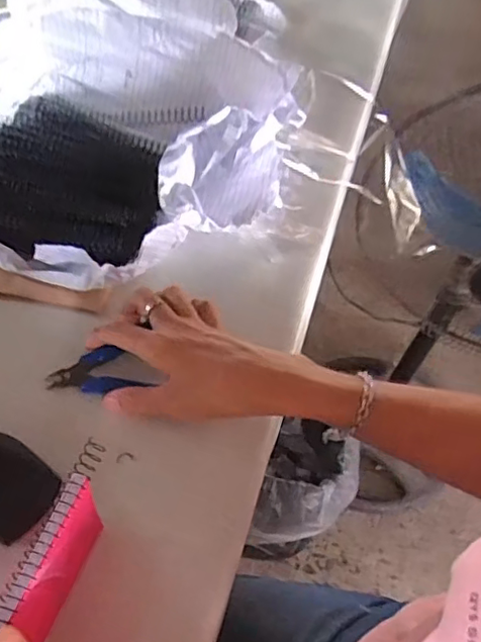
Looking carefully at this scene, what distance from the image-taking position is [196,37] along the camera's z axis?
0.564 metres

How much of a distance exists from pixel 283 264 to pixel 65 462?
0.256 m

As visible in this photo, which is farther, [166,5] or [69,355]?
[166,5]

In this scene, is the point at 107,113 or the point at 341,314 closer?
the point at 107,113

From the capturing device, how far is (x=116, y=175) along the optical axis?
539 millimetres

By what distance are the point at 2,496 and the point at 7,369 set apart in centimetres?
12.0

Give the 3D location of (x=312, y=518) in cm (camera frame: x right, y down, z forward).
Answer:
(11.3, 30.7, 90.0)

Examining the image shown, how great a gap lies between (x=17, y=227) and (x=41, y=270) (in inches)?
1.51

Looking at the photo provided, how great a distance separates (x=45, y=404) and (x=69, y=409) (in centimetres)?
1.8

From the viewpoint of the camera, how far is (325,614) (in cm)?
50.4

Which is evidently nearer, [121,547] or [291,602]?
[121,547]

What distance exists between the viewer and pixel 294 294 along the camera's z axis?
0.542 meters

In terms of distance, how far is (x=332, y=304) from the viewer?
1502 mm

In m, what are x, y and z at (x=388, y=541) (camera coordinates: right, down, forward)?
(0.300, 0.451, 1.192)

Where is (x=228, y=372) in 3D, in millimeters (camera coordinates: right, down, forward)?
(-8, 35, 385)

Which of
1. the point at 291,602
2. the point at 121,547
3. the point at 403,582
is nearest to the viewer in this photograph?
the point at 121,547

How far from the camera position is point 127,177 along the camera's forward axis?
535 mm

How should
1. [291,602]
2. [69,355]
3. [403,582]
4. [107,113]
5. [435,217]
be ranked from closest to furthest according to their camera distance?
[69,355]
[291,602]
[107,113]
[435,217]
[403,582]

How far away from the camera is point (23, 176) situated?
51.6 centimetres

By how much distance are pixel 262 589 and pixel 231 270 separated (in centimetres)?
30.6

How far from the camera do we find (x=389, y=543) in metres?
1.191

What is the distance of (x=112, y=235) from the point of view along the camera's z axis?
1.557 ft

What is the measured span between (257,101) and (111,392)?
294 millimetres
